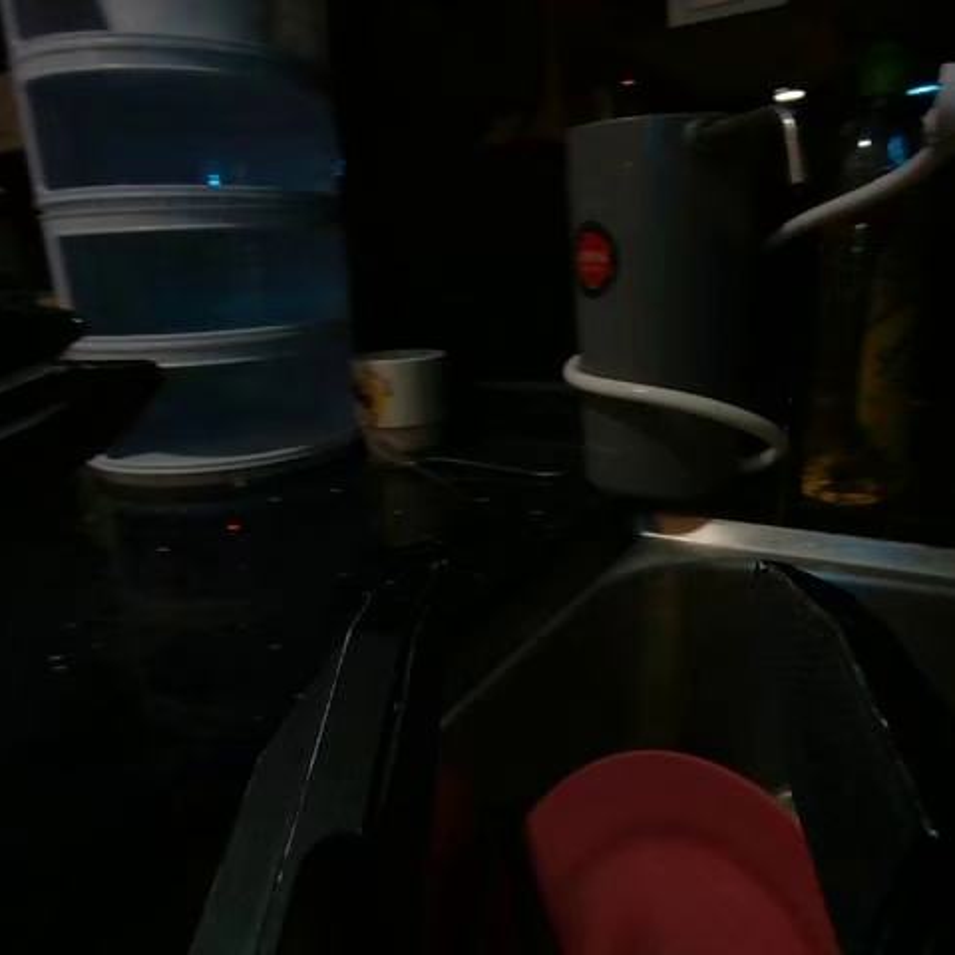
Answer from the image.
1. Could you tell me whether the small cup at (398, 382) would fit into a gap 3 centimetres wide? True or false?
false
